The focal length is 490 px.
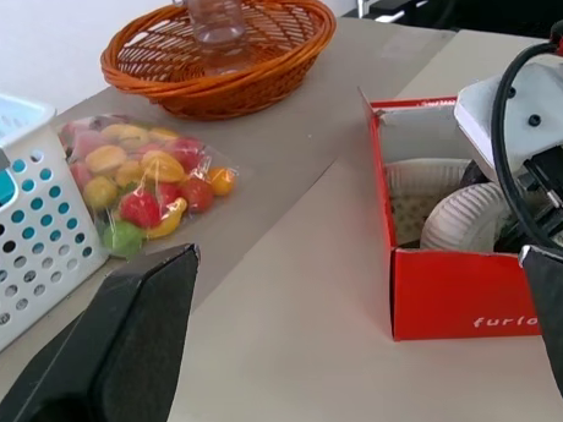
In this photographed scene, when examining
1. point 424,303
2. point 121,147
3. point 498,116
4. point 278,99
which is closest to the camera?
point 498,116

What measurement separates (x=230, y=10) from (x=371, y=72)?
166 mm

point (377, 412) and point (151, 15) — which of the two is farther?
point (151, 15)

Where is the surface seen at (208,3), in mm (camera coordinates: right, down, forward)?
(-72, -208, 501)

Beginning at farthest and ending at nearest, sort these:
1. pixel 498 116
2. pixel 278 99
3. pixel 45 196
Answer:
pixel 278 99 > pixel 45 196 > pixel 498 116

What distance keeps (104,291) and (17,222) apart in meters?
0.259

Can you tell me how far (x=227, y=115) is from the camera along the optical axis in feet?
1.634

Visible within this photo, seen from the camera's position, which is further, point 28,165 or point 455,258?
point 28,165

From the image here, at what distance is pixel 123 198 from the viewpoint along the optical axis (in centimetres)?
36.2

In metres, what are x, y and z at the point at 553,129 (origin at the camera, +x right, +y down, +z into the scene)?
(0.118, -0.036, 0.200)

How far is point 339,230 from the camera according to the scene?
35.0 centimetres

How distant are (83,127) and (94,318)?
39.6cm

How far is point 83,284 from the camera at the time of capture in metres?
0.361

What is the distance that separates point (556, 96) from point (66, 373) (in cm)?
22.0

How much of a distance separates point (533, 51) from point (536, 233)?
0.083 m

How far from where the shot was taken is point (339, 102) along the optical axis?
50.7cm

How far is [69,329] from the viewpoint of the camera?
0.070 meters

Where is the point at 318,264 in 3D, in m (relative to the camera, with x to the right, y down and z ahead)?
(0.026, 0.037, 0.327)

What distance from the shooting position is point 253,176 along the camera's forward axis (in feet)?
1.377

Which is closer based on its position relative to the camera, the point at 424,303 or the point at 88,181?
the point at 424,303

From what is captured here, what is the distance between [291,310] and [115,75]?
1.029 ft

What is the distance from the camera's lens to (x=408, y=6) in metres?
0.879

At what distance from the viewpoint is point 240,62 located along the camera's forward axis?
54.2 cm
